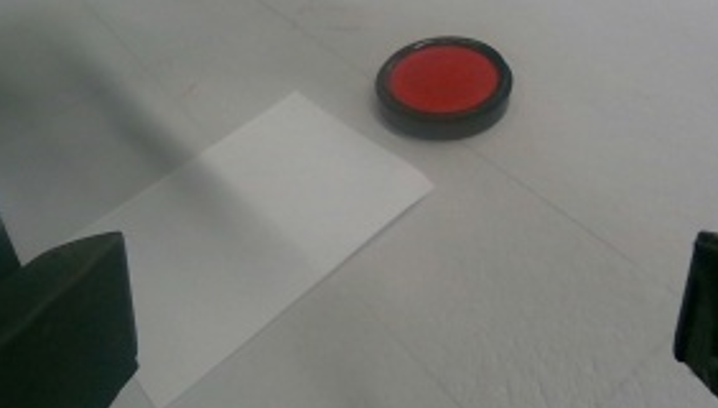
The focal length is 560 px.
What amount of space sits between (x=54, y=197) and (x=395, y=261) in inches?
7.00

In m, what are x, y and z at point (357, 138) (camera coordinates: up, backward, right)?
(0.033, -0.281, -0.001)

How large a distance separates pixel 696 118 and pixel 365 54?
17.5cm

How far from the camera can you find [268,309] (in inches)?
8.78

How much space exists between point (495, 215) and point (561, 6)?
0.552 ft

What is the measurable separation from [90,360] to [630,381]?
0.18 meters

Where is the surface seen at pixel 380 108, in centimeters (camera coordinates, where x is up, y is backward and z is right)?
(5.0, -29.4, 1.1)

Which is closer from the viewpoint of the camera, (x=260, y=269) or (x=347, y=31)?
(x=260, y=269)

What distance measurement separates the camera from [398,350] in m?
0.21

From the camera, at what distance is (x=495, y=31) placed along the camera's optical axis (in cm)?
32.8

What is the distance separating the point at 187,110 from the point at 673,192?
24.7 cm

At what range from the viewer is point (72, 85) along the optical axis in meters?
0.34

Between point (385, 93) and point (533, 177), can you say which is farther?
point (385, 93)

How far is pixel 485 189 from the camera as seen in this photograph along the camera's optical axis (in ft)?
0.82

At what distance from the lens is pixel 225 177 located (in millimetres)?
274

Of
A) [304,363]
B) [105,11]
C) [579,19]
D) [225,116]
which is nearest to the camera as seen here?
[304,363]

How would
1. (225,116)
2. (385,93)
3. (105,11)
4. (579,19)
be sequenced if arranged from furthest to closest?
(105,11), (579,19), (225,116), (385,93)

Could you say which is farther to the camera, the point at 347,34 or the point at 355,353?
the point at 347,34

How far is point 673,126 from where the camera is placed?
263mm

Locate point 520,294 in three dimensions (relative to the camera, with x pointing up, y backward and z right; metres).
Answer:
(-0.035, -0.215, 0.063)

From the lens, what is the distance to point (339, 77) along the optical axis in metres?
0.32

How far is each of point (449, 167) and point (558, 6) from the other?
148mm

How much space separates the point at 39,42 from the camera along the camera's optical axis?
37.4cm
